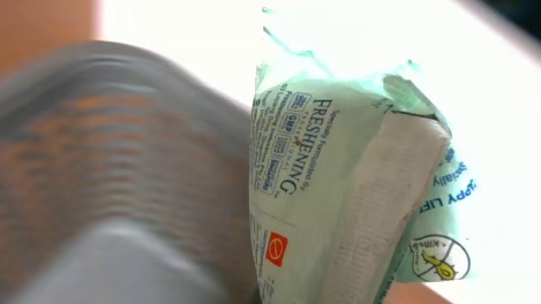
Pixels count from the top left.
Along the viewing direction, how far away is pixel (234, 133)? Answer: 344mm
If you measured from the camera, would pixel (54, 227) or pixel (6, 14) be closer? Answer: Pixel (54, 227)
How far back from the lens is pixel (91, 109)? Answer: 359mm
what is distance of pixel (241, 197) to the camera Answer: 374mm
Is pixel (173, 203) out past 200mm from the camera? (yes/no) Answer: Yes
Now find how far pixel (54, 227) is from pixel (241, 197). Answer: 224mm
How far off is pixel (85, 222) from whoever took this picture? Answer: 467mm
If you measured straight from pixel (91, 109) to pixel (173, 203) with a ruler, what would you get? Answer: 128mm
